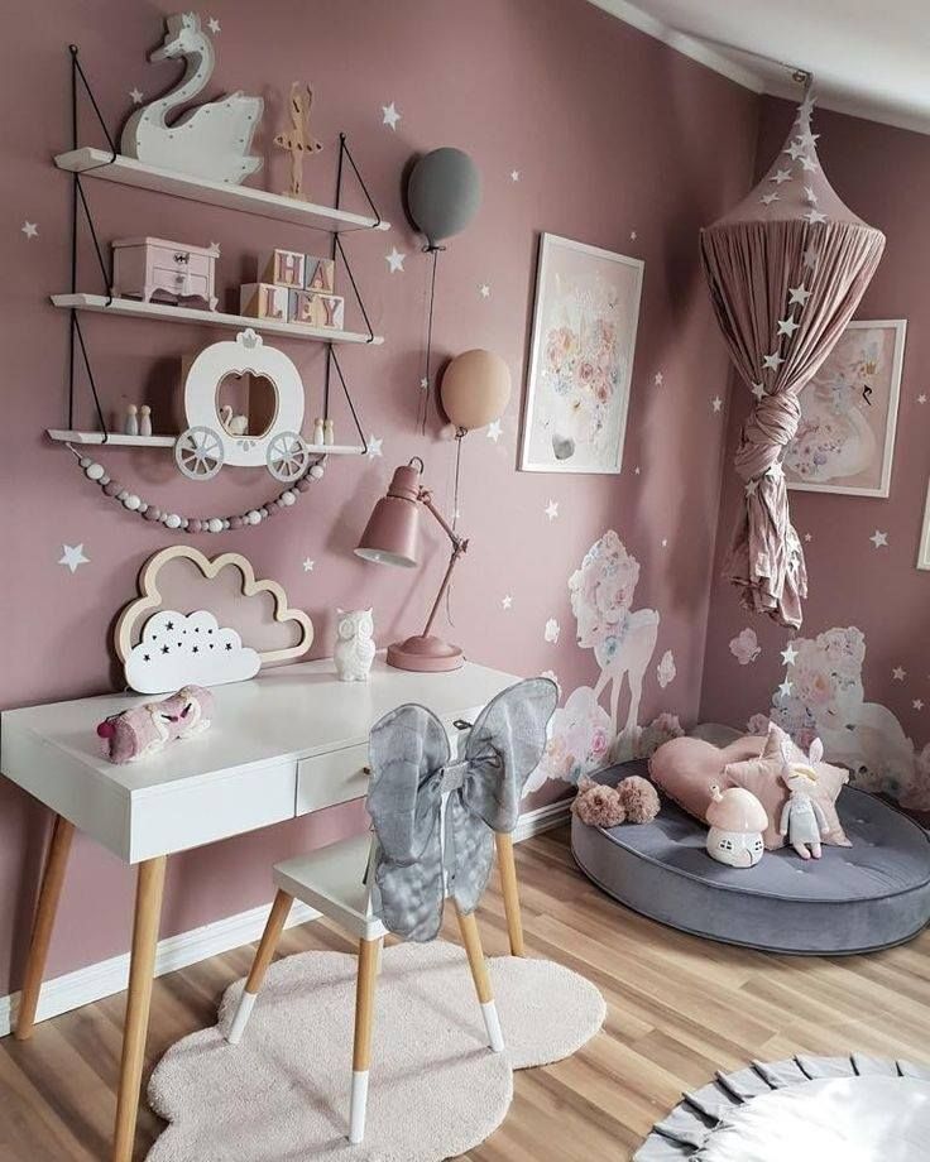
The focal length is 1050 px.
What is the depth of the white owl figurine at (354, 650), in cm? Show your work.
Endpoints: (354, 610), (354, 682)
Real span ≈ 16.9 cm
Span in pixels = 682 − 610 = 72 px
Depth = focal length × real span / span in pixels = 1050 × 16.9 / 72 = 246.5 cm
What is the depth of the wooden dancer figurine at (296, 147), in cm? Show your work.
Endpoints: (287, 92), (303, 193)
Real span ≈ 22.2 cm
Span in pixels = √((303 − 287)² + (193 − 92)²) = 102 px
Depth = focal length × real span / span in pixels = 1050 × 22.2 / 102 = 228.5 cm
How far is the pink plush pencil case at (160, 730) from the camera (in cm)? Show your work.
Endpoints: (103, 745), (210, 698)
Real span ≈ 20.9 cm
Span in pixels = √((210 − 103)² + (745 − 698)²) = 117 px
Depth = focal length × real span / span in pixels = 1050 × 20.9 / 117 = 187.6 cm
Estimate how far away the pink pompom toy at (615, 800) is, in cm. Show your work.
Endpoints: (571, 805), (660, 800)
Real span ≈ 26.1 cm
Span in pixels = √((660 − 571)² + (805 − 800)²) = 89 px
Depth = focal length × real span / span in pixels = 1050 × 26.1 / 89 = 307.9 cm
